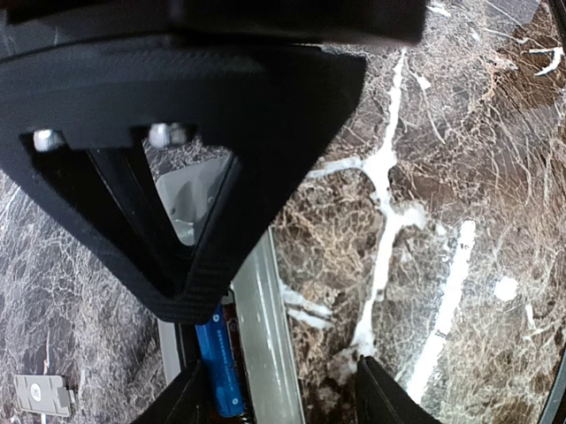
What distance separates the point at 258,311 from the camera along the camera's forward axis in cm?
9.8

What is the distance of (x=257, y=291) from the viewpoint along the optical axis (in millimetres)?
100

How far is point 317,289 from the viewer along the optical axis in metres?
0.115

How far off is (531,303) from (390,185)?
0.272ft

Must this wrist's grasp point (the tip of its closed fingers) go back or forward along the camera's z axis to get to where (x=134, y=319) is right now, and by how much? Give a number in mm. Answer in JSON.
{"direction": "forward", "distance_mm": 33}

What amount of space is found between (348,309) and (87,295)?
12.8 centimetres

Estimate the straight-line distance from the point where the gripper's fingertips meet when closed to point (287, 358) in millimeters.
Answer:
6

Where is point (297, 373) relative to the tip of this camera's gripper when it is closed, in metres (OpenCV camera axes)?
(0.006, 0.007, 0.013)

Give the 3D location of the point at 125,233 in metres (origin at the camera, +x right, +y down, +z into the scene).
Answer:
(-0.035, 0.005, 0.064)

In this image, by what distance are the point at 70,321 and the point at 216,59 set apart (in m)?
0.163

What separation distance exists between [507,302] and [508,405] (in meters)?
0.044

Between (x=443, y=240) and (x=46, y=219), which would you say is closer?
(x=443, y=240)

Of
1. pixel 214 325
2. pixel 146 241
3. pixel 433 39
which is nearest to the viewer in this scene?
pixel 146 241

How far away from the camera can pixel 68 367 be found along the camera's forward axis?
123mm

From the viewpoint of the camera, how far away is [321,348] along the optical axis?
10.7 cm

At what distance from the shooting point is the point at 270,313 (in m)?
0.099

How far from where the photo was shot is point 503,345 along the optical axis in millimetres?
90

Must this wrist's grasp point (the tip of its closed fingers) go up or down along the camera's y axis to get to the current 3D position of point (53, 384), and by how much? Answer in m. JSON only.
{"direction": "down", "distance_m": 0.042}

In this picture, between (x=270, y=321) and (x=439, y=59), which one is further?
(x=439, y=59)

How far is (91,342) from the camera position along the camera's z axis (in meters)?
0.125

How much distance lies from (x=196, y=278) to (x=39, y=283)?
148mm

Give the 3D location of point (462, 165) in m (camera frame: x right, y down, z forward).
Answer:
(0.084, -0.021, 0.118)

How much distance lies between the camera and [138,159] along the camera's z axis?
7.5 centimetres

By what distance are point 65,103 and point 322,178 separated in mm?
107

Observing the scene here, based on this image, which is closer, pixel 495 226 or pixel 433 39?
pixel 495 226

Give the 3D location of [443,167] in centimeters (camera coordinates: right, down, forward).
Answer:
(7.4, -2.0, 11.9)

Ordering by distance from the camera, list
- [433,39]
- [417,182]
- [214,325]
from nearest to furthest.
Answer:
[214,325] → [417,182] → [433,39]
